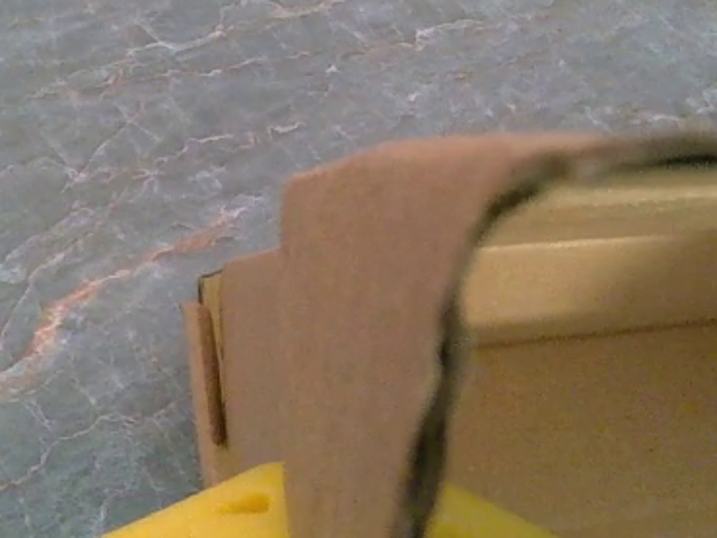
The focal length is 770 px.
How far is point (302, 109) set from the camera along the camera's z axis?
32.2 cm

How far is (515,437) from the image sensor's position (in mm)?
258

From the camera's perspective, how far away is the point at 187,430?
24.3cm

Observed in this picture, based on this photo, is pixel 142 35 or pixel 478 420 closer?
pixel 478 420

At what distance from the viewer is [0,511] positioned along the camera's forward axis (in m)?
0.220

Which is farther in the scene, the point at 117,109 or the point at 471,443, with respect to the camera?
the point at 117,109

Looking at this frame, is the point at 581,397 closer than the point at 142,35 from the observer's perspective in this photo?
Yes

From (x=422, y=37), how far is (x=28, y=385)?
9.21 inches

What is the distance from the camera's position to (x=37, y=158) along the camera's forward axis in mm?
285

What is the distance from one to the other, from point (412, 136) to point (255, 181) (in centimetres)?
7.3

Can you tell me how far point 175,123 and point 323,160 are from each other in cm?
6.3

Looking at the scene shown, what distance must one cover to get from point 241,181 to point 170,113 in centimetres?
4.5

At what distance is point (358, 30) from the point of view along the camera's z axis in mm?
355

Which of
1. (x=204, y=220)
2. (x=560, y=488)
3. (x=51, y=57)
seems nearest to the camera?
(x=560, y=488)

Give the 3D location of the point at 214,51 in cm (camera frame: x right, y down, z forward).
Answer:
(-6.4, -9.7, 33.1)

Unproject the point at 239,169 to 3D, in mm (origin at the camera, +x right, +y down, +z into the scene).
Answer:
(-47, -40, 300)

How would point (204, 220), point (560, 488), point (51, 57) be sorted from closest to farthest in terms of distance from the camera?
point (560, 488) < point (204, 220) < point (51, 57)

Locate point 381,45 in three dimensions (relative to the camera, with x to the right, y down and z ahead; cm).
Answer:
(1.1, -10.5, 35.2)

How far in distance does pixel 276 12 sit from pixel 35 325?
187 millimetres

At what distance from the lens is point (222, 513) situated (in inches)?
3.04

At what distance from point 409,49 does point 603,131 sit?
9.5 centimetres

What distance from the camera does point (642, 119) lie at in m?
0.356

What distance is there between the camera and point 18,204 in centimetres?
27.3
